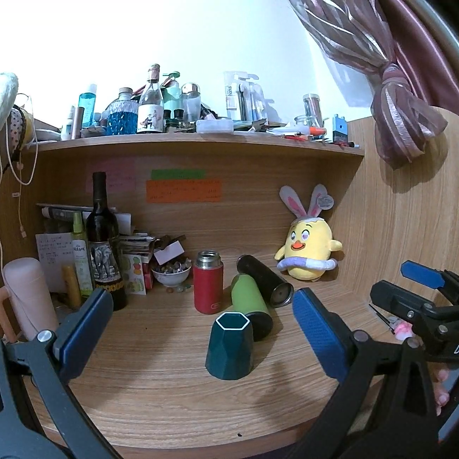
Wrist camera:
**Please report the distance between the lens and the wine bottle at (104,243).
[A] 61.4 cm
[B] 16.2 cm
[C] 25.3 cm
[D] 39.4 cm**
D

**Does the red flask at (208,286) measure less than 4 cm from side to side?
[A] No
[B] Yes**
A

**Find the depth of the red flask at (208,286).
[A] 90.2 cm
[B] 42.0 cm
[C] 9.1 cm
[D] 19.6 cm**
B

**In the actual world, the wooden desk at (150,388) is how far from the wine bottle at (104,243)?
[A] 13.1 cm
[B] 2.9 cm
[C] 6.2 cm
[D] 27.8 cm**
D

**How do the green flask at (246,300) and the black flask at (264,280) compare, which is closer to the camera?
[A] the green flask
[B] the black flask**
A

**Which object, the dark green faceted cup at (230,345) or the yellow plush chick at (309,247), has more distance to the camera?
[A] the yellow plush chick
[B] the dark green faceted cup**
A

